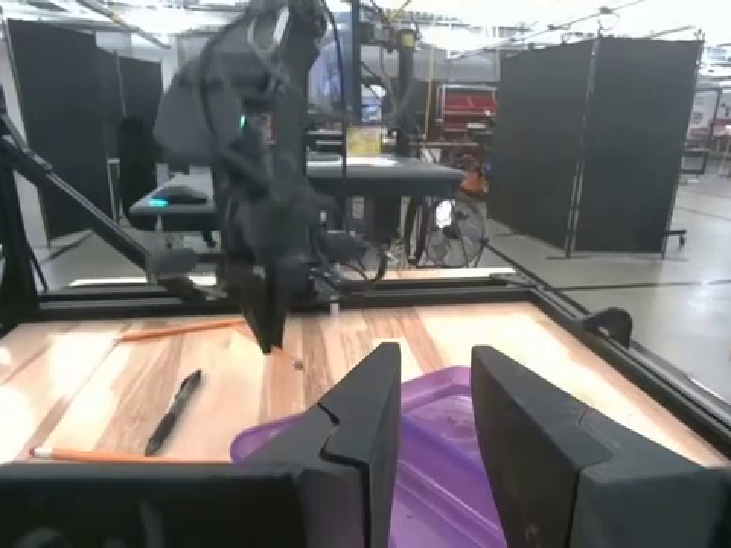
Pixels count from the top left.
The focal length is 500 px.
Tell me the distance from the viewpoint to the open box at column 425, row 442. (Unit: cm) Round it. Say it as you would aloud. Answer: thirty-nine centimetres
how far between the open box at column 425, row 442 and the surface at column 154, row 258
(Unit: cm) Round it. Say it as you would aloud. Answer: twenty-six centimetres
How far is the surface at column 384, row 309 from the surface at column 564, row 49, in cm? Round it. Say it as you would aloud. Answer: three hundred seventy-eight centimetres
